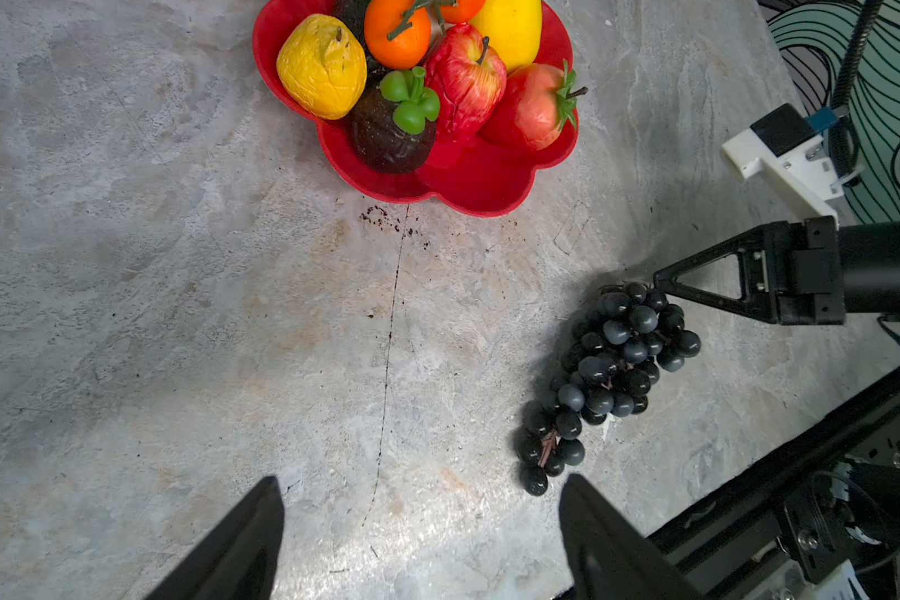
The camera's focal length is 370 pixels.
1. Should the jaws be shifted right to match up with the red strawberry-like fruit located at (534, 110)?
yes
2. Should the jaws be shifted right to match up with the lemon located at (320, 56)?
no
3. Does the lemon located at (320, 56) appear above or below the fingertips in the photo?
above
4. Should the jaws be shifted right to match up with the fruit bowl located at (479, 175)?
yes
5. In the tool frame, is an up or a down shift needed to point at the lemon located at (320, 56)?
up
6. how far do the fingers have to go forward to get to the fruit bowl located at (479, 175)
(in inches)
approx. 9.6 in
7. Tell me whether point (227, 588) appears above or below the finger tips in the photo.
below
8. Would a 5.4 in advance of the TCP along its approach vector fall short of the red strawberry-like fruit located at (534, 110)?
yes
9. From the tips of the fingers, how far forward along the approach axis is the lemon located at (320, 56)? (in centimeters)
approx. 18.7 cm
